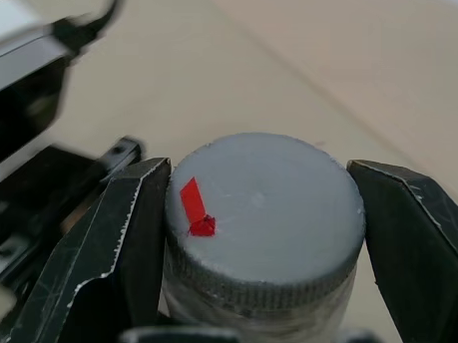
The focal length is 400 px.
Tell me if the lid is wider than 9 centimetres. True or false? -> false
